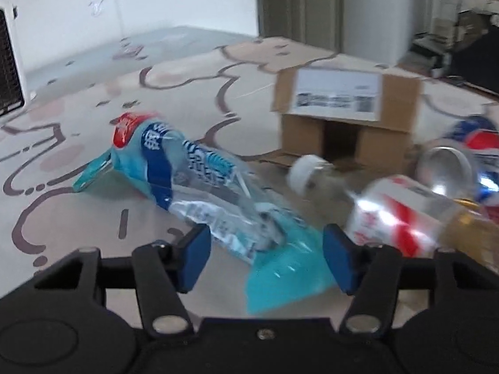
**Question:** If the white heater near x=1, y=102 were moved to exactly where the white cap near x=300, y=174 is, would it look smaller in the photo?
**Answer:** No

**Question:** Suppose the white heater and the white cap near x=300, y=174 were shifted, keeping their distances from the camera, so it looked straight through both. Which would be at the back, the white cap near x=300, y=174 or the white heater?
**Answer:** The white heater

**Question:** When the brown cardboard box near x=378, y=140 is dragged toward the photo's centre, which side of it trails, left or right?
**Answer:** Right

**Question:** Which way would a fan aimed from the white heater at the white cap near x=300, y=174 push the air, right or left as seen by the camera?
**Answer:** Right

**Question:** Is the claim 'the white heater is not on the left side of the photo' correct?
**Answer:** No

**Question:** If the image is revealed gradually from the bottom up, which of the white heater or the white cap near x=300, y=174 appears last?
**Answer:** The white heater

